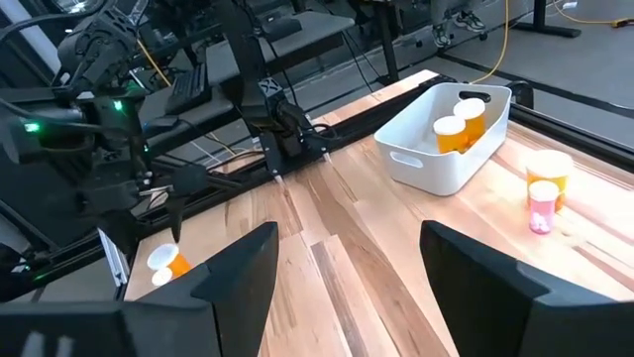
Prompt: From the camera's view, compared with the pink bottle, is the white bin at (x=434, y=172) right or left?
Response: left

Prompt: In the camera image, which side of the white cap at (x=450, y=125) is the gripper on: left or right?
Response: left

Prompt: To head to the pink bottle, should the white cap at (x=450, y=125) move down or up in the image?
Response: down

